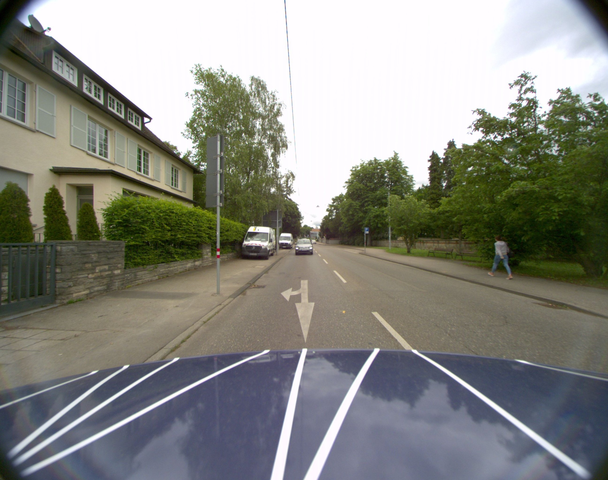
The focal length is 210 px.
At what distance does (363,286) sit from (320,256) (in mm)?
14815

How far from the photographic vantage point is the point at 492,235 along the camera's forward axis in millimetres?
10621

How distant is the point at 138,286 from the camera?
6764mm

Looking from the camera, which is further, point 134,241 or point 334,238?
point 334,238

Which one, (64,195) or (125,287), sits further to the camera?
(64,195)

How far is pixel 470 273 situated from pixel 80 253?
15633 mm

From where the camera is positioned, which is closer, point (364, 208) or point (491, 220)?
point (491, 220)

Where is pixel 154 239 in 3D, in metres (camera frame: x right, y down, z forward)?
(-5.08, -0.11, 7.22)

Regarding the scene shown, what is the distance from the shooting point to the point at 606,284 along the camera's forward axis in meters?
7.46

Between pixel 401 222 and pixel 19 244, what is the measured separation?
23186 mm

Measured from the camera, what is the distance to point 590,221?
6.72 metres

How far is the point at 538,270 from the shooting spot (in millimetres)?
11945

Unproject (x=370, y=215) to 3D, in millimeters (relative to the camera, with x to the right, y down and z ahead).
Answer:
(11993, -4861, 39436)

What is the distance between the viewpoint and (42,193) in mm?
8012

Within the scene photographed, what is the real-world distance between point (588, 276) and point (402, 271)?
6.92 metres

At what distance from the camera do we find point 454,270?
12.7 metres

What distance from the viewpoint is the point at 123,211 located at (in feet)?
20.7

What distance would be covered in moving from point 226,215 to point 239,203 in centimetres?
153

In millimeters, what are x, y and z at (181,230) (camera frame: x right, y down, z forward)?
(-4907, -466, 8441)

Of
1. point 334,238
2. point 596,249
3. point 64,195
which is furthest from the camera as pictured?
point 334,238

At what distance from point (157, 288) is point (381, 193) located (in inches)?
1486

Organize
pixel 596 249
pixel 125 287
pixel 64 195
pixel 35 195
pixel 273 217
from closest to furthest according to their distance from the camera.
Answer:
pixel 125 287 → pixel 596 249 → pixel 35 195 → pixel 64 195 → pixel 273 217

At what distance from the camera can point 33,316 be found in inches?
171
